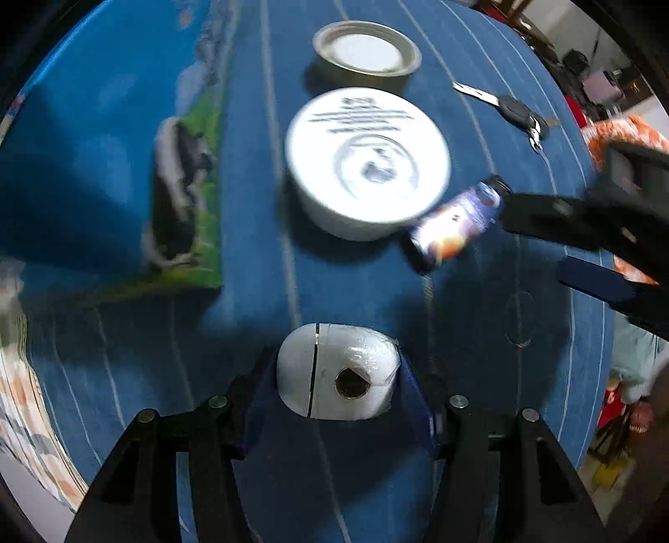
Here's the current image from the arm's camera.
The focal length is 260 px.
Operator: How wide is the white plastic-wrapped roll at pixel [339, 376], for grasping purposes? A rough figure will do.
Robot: about 0.05m
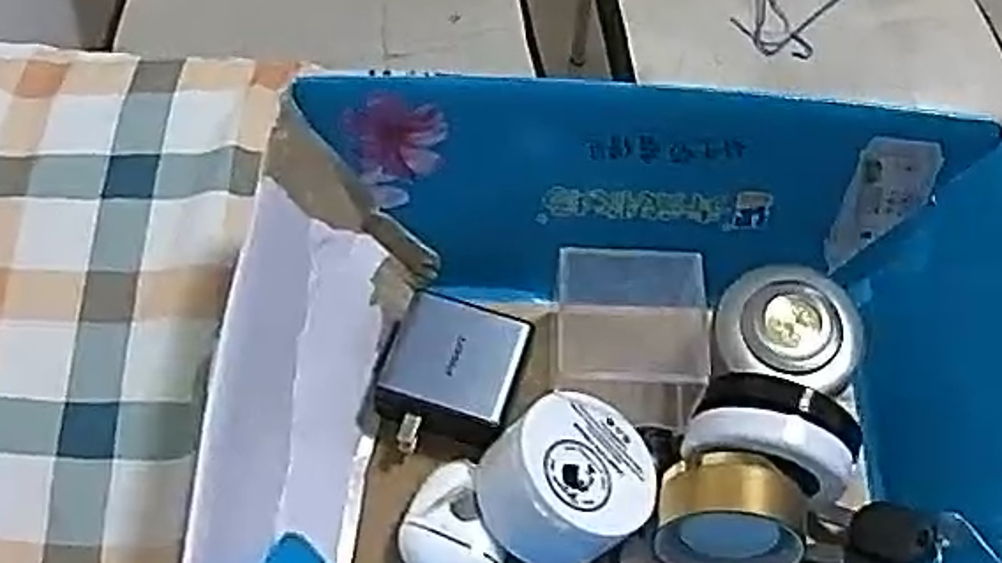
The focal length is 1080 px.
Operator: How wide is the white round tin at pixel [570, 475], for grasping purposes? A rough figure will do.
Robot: about 0.08m
